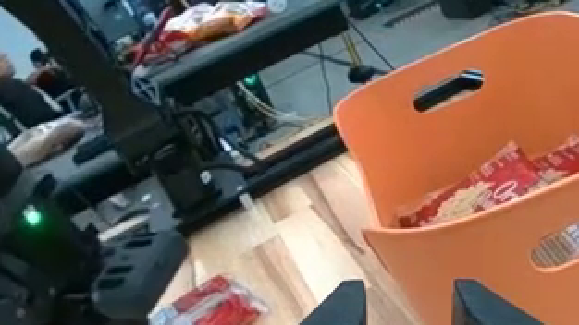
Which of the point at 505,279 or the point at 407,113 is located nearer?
the point at 505,279

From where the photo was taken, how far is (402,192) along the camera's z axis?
1.467ft

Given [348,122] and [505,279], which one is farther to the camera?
[348,122]

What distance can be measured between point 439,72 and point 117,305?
267mm

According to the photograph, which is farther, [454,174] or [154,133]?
[154,133]

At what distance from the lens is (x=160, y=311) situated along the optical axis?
54.3 cm

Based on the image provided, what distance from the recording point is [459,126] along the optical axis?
0.434 metres

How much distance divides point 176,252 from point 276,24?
2.319 ft

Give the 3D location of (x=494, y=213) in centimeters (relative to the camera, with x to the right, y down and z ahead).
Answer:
(7.7, 1.9, 21.6)

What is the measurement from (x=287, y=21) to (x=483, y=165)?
631 millimetres

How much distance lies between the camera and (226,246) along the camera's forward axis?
2.065 ft

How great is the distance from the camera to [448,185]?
0.450 m

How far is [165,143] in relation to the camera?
0.697 m

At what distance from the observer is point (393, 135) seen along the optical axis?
436 millimetres

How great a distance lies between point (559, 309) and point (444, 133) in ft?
0.703

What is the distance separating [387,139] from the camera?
1.430ft

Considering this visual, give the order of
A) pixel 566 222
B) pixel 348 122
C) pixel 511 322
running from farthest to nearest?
pixel 348 122 → pixel 566 222 → pixel 511 322

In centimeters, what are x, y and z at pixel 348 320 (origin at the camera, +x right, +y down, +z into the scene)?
(0.9, 2.3, 8.5)

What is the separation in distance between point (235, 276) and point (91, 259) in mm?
194

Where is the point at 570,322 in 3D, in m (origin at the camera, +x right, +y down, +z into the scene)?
(0.120, 0.068, 0.240)

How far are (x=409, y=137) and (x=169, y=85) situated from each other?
0.625 meters

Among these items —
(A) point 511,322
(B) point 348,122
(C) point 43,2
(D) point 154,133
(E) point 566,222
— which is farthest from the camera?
(D) point 154,133

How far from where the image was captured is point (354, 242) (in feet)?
1.662
